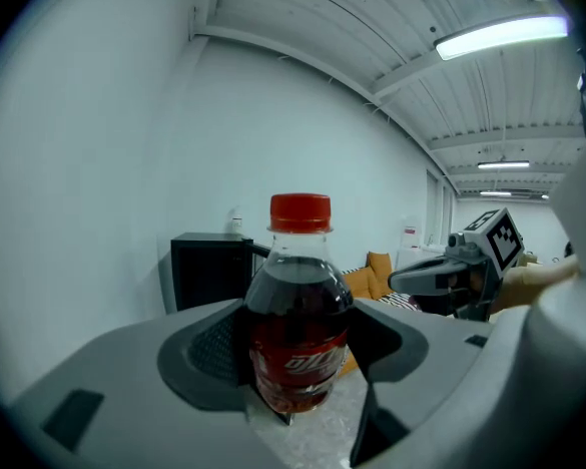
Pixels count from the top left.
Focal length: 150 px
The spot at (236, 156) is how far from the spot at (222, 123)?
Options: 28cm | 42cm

28cm

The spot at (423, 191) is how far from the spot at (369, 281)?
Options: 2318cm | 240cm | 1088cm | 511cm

240cm

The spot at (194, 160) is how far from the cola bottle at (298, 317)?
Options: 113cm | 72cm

113cm

